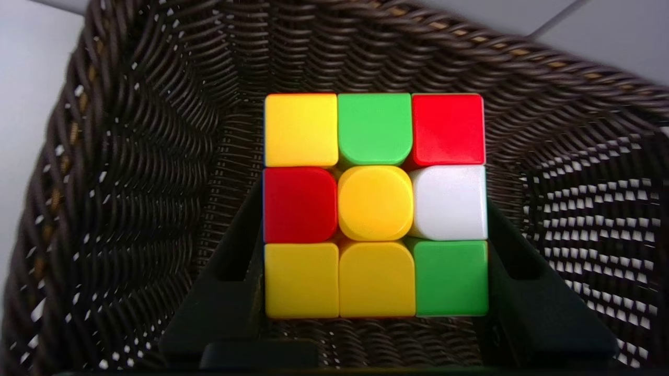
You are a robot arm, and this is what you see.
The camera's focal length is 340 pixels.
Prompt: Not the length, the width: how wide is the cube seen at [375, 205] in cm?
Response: 1.8

